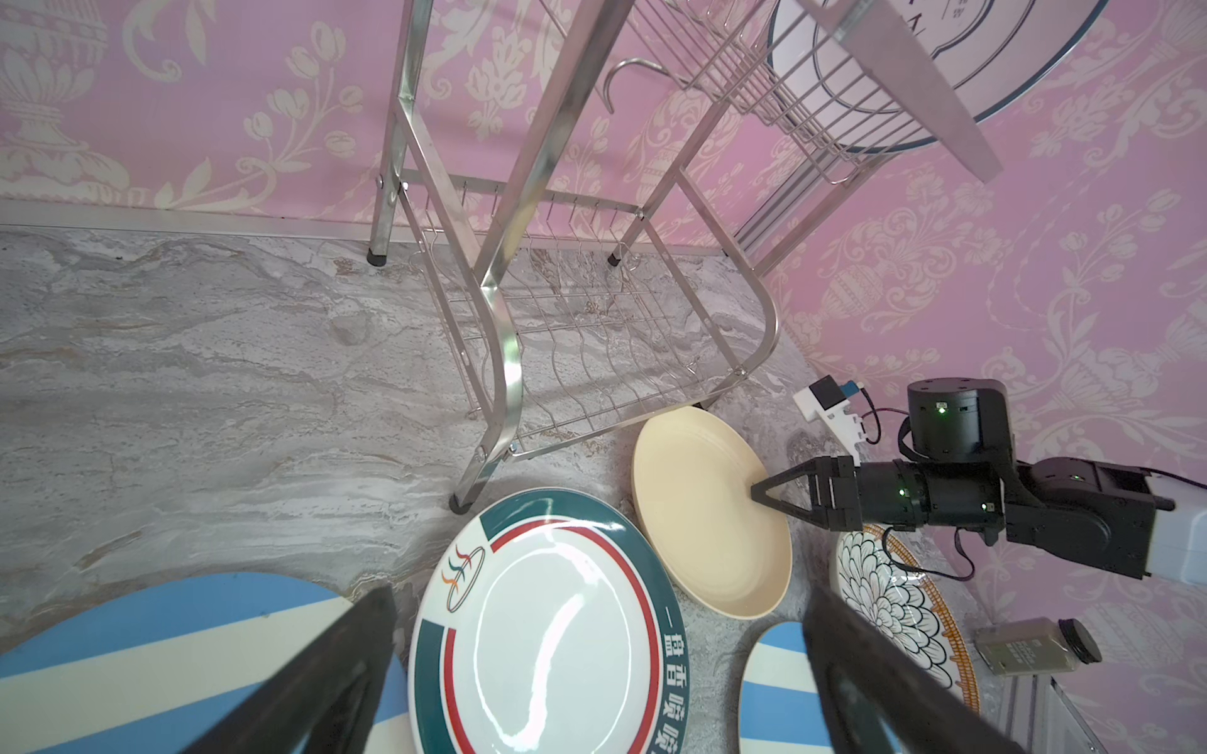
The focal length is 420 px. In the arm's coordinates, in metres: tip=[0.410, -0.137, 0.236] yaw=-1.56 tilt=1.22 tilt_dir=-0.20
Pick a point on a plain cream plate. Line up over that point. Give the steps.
Plain cream plate: pixel (723, 540)
Where the gripper would land: (408, 697)
Error right in the image ≈ 0.277 m
Error up in the image ≈ 0.131 m
Image right, in the arm's axes = (cos(yaw), sin(yaw)) = (cos(-1.56), sin(-1.56)) = (0.011, -1.000)
Image up, in the arm's axes = (-sin(yaw), cos(yaw)) = (1.000, 0.011)
Move = error right * image right + error up * image up = 0.277 * (0.011, -1.000) + 0.131 * (1.000, 0.011) = (0.134, -0.276) m
New position = tip + move = (0.410, -0.137) + (0.134, -0.276) = (0.544, -0.413) m
Length of the move = sqrt(0.134^2 + (-0.276)^2) = 0.307 m
Lined up to begin with (within 0.02 m)? 0.307 >= 0.02, so no
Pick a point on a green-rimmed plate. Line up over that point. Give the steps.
Green-rimmed plate: pixel (551, 639)
Where the gripper would land: (408, 697)
Error right in the image ≈ 0.091 m
Error up in the image ≈ 0.035 m
Image right, in the arm's axes = (cos(yaw), sin(yaw)) = (cos(-1.56), sin(-1.56)) = (0.011, -1.000)
Image up, in the arm's axes = (-sin(yaw), cos(yaw)) = (1.000, 0.011)
Move = error right * image right + error up * image up = 0.091 * (0.011, -1.000) + 0.035 * (1.000, 0.011) = (0.036, -0.091) m
New position = tip + move = (0.410, -0.137) + (0.036, -0.091) = (0.446, -0.228) m
Length of the move = sqrt(0.036^2 + (-0.091)^2) = 0.098 m
Lined up to begin with (within 0.02 m)? 0.098 >= 0.02, so no
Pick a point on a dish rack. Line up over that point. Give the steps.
Dish rack: pixel (534, 305)
Where the gripper would land: (408, 697)
Error right in the image ≈ 0.050 m
Error up in the image ≈ 0.337 m
Image right, in the arm's axes = (cos(yaw), sin(yaw)) = (cos(-1.56), sin(-1.56)) = (0.011, -1.000)
Image up, in the arm's axes = (-sin(yaw), cos(yaw)) = (1.000, 0.011)
Move = error right * image right + error up * image up = 0.050 * (0.011, -1.000) + 0.337 * (1.000, 0.011) = (0.338, -0.046) m
New position = tip + move = (0.410, -0.137) + (0.338, -0.046) = (0.748, -0.183) m
Length of the move = sqrt(0.338^2 + (-0.046)^2) = 0.341 m
Lined up to begin with (within 0.02 m)? 0.341 >= 0.02, so no
